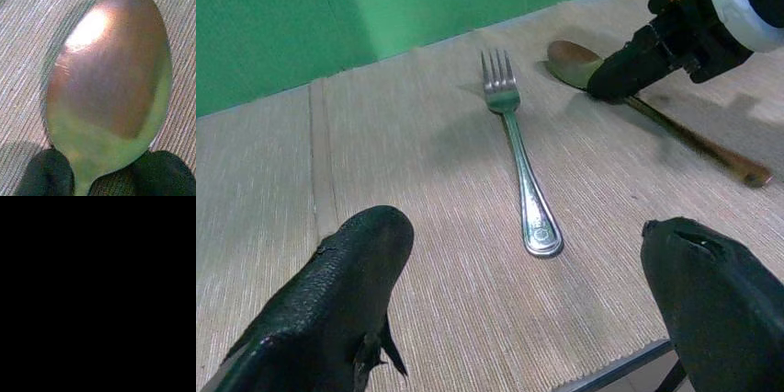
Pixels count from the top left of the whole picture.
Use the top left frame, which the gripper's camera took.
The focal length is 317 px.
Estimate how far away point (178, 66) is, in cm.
11.4
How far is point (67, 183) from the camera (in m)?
0.087
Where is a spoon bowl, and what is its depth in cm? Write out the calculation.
Location: (110, 85)
Opposite edges: (47, 101), (168, 101)
Size in pixels = 168 − 47 = 121 px
Physical size ≈ 4.1 cm
Distance from the camera = focal length × physical size ÷ size in pixels = 317 × 4.1 ÷ 121 = 10.7 cm
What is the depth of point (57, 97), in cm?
10.7
